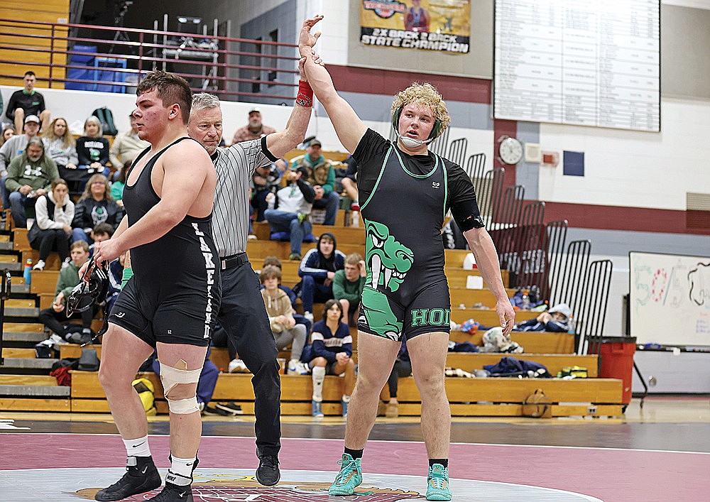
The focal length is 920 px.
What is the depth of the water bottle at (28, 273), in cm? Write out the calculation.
Edges: (29, 258), (25, 284)
Real span ≈ 29.5 cm
Span in the image = sqrt((29 - 25)^2 + (284 - 258)^2) = 26 px
Distance from the camera = focal length * real span / span in the image = 920 * 29.5 / 26 = 1043.8 cm
